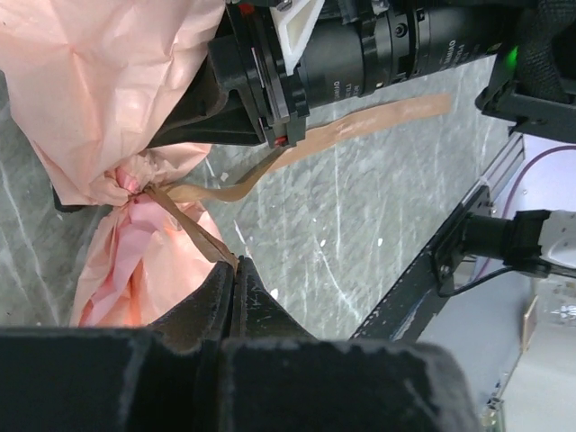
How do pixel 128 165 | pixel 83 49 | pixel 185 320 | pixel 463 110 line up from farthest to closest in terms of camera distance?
pixel 463 110, pixel 128 165, pixel 83 49, pixel 185 320

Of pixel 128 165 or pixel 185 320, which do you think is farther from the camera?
pixel 128 165

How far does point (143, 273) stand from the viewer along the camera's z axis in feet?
0.74

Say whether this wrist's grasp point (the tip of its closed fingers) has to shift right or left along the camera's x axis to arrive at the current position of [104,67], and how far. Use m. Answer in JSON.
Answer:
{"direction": "left", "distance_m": 0.063}

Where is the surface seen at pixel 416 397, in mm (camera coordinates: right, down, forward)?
(10, 14, 32)

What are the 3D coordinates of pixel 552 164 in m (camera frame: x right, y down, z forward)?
(0.506, -0.099, 0.787)

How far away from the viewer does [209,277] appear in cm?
11.6

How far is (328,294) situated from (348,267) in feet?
0.14

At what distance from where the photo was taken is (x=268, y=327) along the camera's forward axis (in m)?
0.08

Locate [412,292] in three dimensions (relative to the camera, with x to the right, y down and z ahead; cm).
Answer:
(17.1, 10.5, 55.1)

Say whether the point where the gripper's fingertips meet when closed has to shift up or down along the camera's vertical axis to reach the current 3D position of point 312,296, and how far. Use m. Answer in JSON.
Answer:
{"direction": "down", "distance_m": 0.065}

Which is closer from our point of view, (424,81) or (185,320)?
(185,320)

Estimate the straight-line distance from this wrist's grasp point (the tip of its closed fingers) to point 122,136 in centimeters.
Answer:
8.8

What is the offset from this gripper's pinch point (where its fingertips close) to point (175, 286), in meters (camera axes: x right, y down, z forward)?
(-0.053, 0.027, 0.094)

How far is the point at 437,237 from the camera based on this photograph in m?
0.58

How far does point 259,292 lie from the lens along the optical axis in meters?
0.10

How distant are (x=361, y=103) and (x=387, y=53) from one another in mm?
246

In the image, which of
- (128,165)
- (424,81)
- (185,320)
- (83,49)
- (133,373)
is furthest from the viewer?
(424,81)

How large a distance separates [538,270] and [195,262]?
0.49 meters

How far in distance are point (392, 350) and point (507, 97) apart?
0.18 meters

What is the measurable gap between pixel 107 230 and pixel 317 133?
0.730 ft

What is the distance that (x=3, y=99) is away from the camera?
199mm

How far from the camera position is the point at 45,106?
16.8cm

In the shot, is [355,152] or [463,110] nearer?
[355,152]

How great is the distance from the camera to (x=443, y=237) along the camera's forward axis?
589 mm

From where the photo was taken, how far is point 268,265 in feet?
1.17

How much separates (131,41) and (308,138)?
0.737 feet
